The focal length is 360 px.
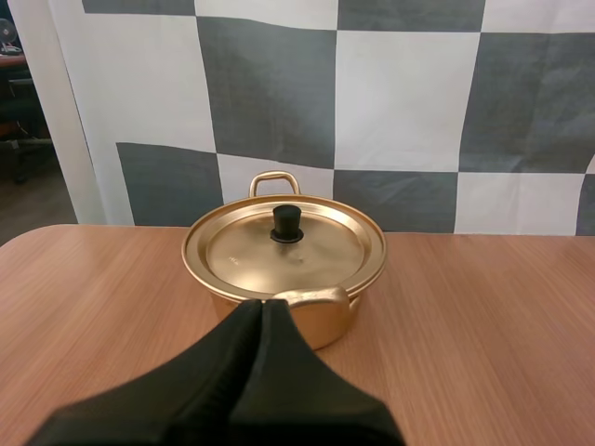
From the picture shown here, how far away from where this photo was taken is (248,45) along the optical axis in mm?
421

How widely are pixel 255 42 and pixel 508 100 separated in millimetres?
306

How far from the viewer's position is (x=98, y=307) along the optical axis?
33.7 cm

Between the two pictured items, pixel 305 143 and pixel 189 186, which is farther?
pixel 189 186

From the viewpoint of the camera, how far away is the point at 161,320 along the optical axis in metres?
0.32

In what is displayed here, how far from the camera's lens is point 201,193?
51.4cm

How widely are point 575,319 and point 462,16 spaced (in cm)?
33.5

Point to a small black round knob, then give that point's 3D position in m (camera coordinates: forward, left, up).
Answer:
(286,225), at (0.309, 0.015, -0.003)

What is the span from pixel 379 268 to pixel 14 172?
8.784 feet

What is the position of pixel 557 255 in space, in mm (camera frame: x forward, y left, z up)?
(419, -296, -40)

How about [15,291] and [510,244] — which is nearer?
[15,291]

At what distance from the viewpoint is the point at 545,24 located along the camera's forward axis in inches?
15.54

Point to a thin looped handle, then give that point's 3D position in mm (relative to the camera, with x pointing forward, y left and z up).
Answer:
(275, 176), at (400, 31, 51)

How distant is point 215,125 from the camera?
462 millimetres

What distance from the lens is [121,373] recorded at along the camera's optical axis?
0.27 m

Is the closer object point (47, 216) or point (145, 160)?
point (145, 160)

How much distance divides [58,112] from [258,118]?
0.27 meters

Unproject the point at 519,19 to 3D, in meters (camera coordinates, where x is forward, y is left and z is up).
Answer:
(0.396, -0.238, 0.225)

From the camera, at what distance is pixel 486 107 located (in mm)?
429
